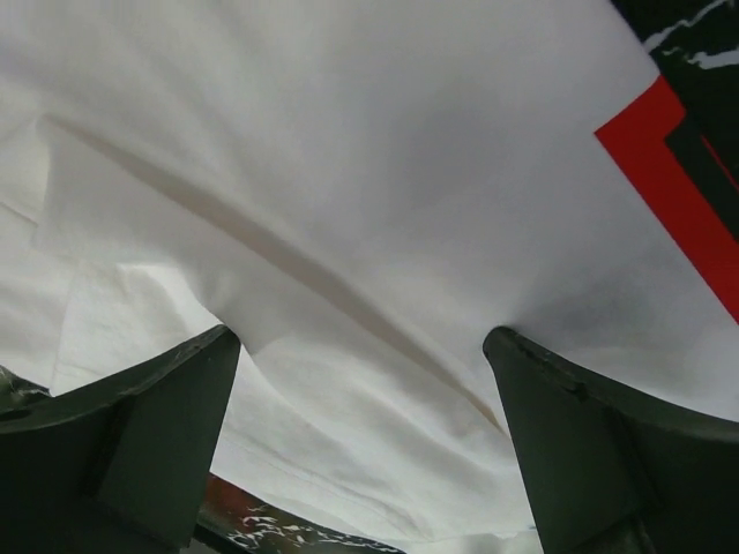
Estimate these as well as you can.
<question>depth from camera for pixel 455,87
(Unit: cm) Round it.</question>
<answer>About 10 centimeters.</answer>
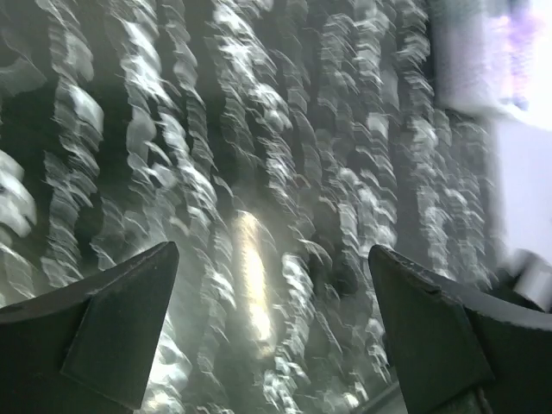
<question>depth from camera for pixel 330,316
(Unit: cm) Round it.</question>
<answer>About 42 centimeters.</answer>
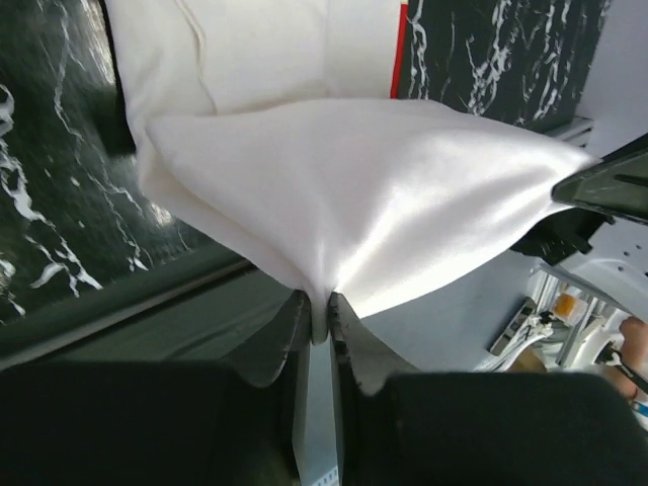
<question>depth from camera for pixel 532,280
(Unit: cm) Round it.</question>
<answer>About 85 centimeters.</answer>
